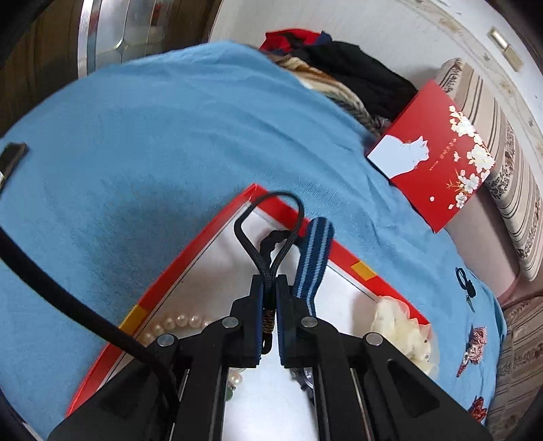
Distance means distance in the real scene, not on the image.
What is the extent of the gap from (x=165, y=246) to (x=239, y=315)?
0.09 meters

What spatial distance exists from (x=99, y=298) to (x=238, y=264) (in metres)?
0.11

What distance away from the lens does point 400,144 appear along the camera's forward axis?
1.038ft

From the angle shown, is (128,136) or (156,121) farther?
(156,121)

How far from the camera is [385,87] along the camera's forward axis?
42.9 cm

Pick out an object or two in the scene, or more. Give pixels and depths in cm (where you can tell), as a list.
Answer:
- red lid (433,155): 29.6 cm
- black cord bracelet (268,230)
- open red box (190,257): 13.0 cm
- blue cloth (135,136): 17.7 cm
- pearl necklace (175,321)

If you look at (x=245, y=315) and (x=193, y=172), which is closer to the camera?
(x=245, y=315)

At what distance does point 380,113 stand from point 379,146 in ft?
0.65

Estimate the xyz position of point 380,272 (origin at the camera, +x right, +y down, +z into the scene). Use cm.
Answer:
(13.1, 5.3, 21.8)

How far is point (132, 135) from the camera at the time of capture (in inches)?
6.90

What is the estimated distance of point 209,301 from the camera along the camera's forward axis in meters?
0.13

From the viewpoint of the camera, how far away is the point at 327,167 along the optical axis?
0.879 feet

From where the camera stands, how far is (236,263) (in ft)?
0.50

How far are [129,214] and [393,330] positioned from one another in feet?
0.79

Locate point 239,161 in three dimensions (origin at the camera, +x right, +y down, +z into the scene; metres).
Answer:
(-0.032, -0.069, 0.211)

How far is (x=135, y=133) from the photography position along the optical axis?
177 mm

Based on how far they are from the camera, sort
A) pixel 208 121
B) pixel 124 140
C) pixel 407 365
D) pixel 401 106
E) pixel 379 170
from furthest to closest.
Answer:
pixel 401 106
pixel 379 170
pixel 208 121
pixel 124 140
pixel 407 365

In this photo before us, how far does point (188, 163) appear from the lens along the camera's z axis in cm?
18.5
